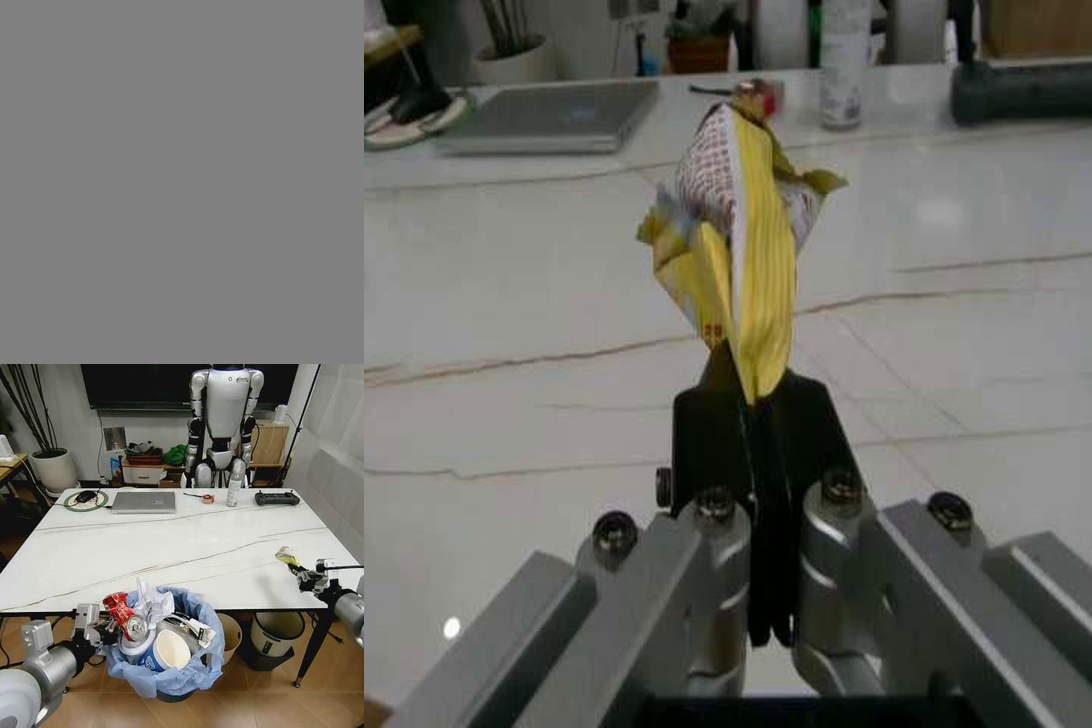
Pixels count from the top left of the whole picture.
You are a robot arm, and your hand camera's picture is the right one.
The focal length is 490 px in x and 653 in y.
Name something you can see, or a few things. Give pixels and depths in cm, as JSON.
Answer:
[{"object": "wrapper", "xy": [735, 228], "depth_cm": 12.6}]

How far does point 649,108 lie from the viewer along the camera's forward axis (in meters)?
0.742

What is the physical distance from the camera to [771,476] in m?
0.103

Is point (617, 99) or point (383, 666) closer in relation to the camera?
point (383, 666)

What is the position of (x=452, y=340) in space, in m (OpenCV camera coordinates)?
(-0.253, -0.016, 0.428)

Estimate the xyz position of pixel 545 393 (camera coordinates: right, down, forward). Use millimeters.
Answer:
(-145, 18, 376)

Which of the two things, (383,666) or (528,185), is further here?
(528,185)

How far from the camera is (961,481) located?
303 millimetres

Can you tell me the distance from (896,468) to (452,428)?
321mm

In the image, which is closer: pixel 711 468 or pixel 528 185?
pixel 711 468

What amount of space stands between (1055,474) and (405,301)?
557mm

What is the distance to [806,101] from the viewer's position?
699 millimetres

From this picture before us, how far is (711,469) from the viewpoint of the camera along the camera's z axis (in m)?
0.104

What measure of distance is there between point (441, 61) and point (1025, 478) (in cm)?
316.8

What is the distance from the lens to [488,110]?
0.761 m

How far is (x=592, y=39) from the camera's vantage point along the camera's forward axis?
2.478m

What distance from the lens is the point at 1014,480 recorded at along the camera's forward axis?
303mm

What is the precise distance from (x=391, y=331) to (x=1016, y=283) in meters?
0.560
